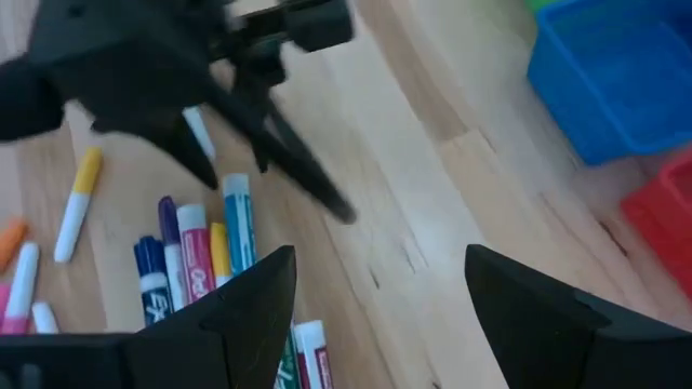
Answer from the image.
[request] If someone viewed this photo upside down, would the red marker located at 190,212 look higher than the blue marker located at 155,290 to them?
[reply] No
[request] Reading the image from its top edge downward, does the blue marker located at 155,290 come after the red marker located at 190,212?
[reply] Yes
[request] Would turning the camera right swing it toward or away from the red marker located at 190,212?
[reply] Away from
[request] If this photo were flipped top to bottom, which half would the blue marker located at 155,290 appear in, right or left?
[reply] Left
